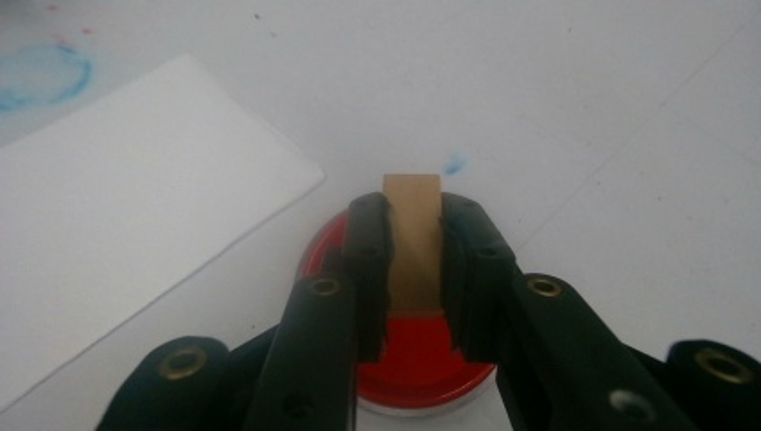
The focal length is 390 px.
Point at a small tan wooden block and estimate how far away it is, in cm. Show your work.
Pixel: (410, 191)
Opposite edges: (412, 175), (417, 315)
Size in the image = sqrt((417 - 412)^2 + (315 - 175)^2) = 140 px
True size ≈ 3.7 cm
Distance = focal length * true size / size in the image = 390 * 3.7 / 140 = 10.3 cm
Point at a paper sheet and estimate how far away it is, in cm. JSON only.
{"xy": [144, 182], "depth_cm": 16.7}
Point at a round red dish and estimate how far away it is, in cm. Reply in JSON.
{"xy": [420, 378], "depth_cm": 12.5}
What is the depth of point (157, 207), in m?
0.16
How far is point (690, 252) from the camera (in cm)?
16.8
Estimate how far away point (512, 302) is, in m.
0.07
